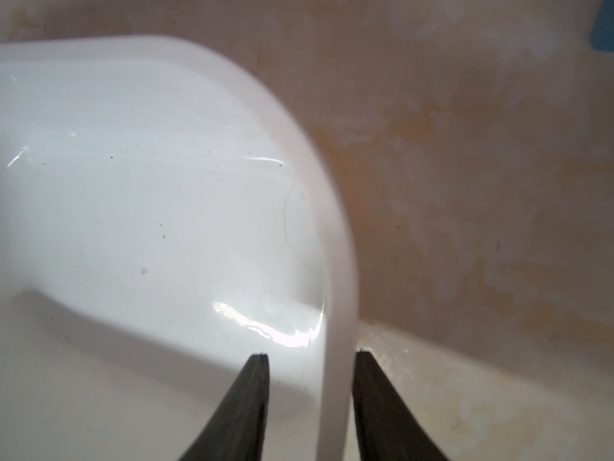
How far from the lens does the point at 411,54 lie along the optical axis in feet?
0.34

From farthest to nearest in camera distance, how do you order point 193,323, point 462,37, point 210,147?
point 193,323 > point 210,147 > point 462,37

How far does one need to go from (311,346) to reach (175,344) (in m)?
0.08

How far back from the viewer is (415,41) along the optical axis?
0.332 ft

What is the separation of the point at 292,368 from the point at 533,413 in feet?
0.34

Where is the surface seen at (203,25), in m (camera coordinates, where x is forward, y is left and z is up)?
(0.122, 0.050, 0.091)

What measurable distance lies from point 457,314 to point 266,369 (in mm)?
81

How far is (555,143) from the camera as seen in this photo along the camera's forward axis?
9.4 cm

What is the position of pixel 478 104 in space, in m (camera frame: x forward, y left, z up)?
(0.098, -0.065, 0.045)

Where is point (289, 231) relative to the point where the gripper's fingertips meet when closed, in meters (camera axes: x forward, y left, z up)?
(0.024, 0.008, 0.049)

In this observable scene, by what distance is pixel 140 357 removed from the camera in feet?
0.50

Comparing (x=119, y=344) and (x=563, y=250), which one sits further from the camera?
(x=119, y=344)

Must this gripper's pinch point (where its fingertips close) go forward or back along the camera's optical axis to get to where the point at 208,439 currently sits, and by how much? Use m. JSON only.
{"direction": "back", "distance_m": 0.036}

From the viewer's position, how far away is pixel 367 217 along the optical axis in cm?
11.5

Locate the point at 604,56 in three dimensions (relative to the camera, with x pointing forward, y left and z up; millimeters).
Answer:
(87, -99, 54)

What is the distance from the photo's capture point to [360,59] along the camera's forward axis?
10.7 centimetres

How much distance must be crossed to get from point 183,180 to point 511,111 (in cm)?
14.1

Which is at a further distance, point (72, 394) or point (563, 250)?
point (72, 394)

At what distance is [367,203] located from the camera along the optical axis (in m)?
0.11

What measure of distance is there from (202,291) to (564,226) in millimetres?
158

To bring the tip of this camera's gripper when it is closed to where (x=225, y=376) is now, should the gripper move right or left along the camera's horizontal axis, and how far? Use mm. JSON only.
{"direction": "left", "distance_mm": 44}

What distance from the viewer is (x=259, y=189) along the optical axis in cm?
11.9

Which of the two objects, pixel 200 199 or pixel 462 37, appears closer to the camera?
pixel 462 37

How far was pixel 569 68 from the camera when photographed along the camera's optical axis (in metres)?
0.09

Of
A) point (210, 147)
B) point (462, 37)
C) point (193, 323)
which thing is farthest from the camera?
point (193, 323)

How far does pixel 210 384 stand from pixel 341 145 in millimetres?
137

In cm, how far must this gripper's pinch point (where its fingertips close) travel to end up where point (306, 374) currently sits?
4.0
